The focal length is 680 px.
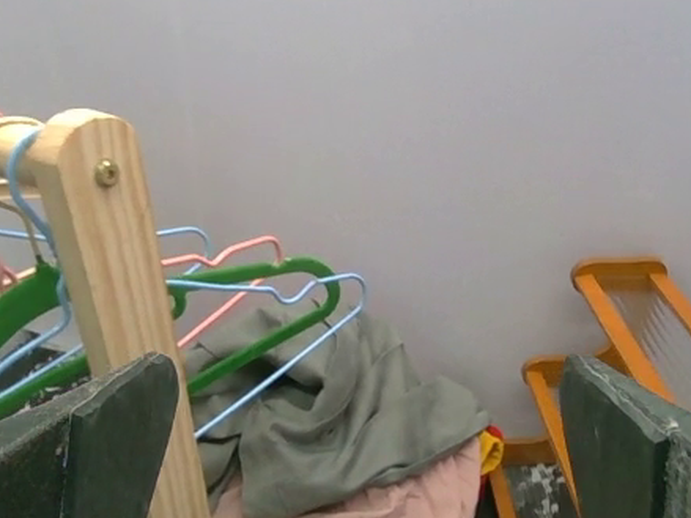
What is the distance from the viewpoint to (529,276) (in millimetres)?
806

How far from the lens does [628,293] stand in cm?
75.2

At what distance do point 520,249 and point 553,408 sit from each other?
188 millimetres

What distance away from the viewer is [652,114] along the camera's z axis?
669 mm

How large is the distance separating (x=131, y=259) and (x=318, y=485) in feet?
1.289

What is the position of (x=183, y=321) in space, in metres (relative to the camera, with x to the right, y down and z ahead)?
(-0.239, 0.095, 1.038)

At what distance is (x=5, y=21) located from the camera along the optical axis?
3.009 feet

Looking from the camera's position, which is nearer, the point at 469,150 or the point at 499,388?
the point at 469,150

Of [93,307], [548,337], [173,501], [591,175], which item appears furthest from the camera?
[548,337]

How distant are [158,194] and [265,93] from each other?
0.235 metres

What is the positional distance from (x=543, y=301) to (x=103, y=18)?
2.089 feet

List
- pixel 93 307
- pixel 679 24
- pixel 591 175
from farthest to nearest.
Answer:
1. pixel 591 175
2. pixel 679 24
3. pixel 93 307

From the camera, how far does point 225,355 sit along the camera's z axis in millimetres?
734

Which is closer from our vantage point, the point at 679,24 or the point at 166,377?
the point at 166,377

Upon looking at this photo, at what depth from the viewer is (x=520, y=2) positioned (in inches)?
26.39

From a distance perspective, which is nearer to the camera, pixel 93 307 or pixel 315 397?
pixel 93 307

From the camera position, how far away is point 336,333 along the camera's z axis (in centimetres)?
71.2

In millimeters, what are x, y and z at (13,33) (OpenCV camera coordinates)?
(-425, -289, 922)

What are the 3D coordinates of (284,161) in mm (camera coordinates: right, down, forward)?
(-74, -120, 861)

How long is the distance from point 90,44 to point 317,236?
0.369m

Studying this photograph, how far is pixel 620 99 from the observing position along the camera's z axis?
67.5 centimetres

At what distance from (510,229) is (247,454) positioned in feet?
1.261

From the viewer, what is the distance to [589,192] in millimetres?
732
